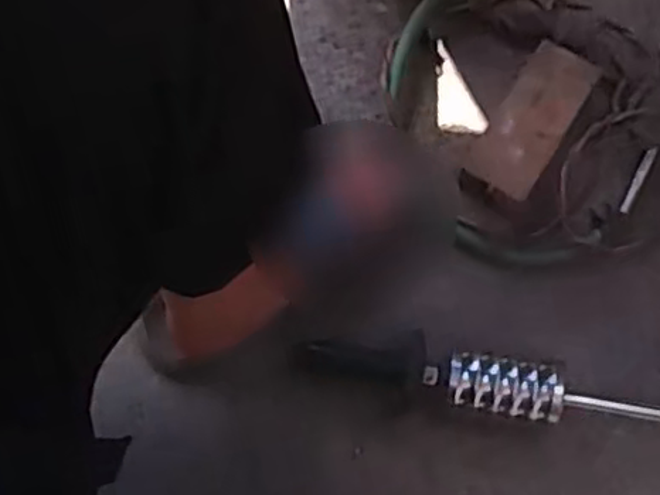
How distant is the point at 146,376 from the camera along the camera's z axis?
2.581 feet

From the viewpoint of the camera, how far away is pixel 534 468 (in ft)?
2.442

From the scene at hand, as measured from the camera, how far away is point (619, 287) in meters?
0.772

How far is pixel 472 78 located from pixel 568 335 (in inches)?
10.81

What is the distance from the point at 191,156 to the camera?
1.860ft

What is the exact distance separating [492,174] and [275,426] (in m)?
0.300

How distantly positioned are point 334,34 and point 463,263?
26.1 cm

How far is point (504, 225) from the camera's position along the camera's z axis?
31.43 inches

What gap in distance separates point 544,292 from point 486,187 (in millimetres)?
109

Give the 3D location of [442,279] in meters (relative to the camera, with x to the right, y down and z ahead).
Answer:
(0.103, 0.030, 0.787)

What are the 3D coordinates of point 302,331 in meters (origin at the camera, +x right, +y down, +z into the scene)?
(-0.024, 0.074, 0.761)

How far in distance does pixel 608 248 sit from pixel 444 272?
153mm

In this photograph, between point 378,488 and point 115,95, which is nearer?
point 115,95

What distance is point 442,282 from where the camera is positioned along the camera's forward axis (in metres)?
0.786

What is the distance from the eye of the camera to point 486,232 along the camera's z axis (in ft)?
2.614

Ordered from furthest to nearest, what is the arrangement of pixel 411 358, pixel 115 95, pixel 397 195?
pixel 397 195, pixel 411 358, pixel 115 95

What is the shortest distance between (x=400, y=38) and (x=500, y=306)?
10.59 inches

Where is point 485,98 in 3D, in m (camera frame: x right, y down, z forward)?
(0.153, -0.146, 0.856)

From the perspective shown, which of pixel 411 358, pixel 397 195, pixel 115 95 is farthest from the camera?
pixel 397 195

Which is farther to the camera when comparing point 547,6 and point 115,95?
point 547,6

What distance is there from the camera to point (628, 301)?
0.767 metres

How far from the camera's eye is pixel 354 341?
0.754m

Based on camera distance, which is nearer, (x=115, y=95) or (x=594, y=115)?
(x=115, y=95)
